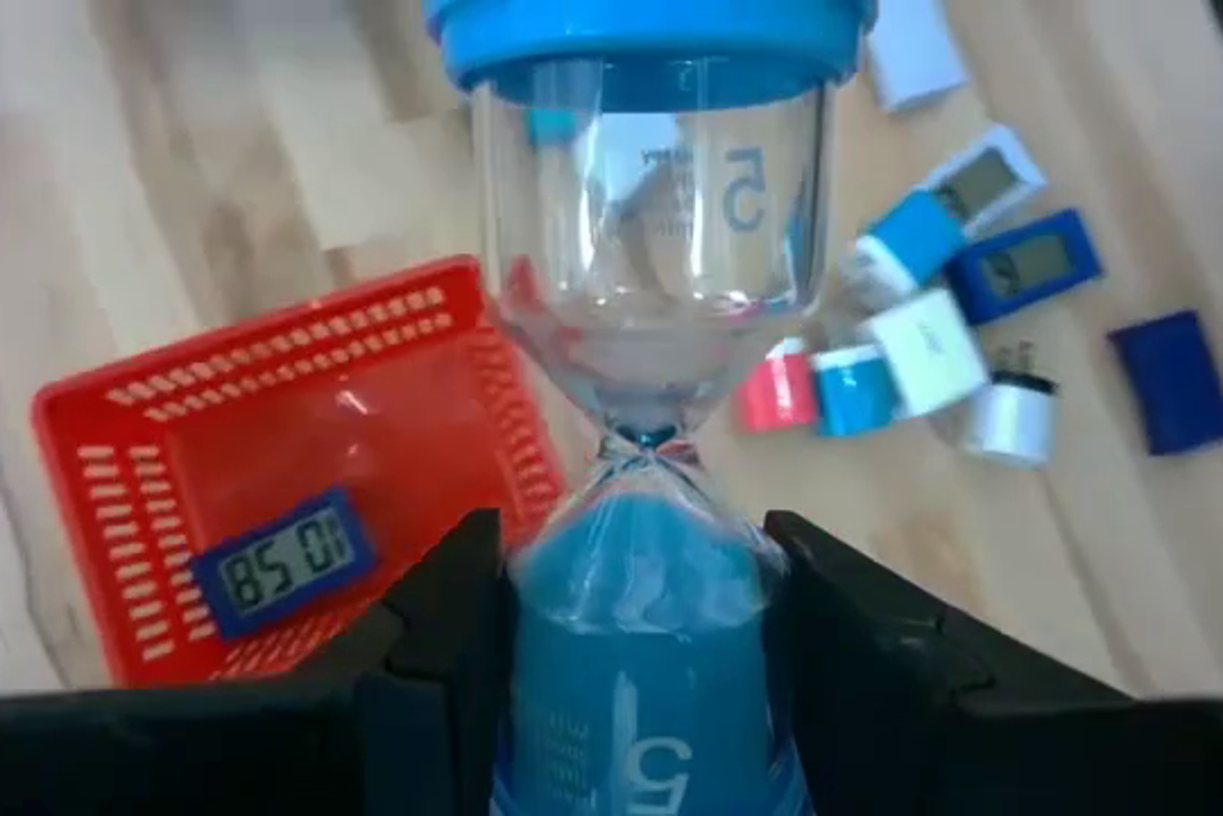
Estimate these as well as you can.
Does the width of the small blue digital clock at column 300, row 556 exceed 6.4 cm?
No.

Length of the small blue digital clock at column 300, row 556, in cm?
Looks like 6.0 cm.

how far between the red tray at column 354, row 393 and the small blue digital clock at column 300, row 556
(Unit: cm)
~6.6 cm

